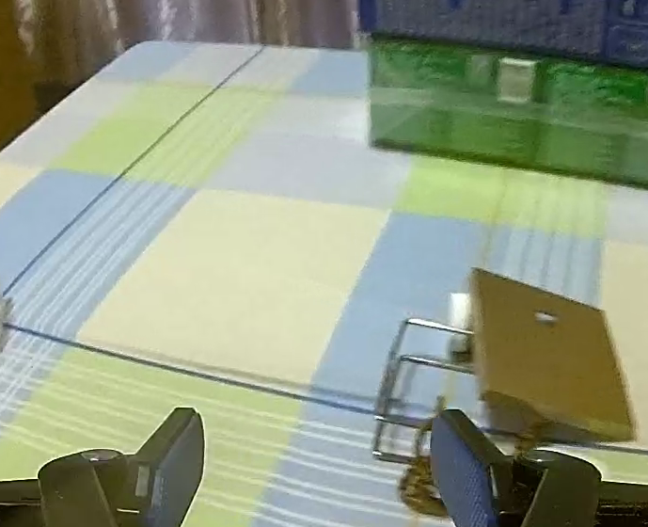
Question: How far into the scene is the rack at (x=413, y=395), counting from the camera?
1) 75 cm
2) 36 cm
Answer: 2

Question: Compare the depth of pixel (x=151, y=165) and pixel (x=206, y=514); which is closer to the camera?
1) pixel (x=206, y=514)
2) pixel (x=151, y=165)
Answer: 1

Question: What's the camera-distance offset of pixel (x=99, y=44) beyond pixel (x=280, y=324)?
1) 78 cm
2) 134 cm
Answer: 2

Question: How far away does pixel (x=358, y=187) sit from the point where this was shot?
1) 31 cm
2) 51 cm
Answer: 2

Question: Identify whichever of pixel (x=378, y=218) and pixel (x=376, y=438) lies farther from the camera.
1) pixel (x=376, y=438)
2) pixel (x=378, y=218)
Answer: 2

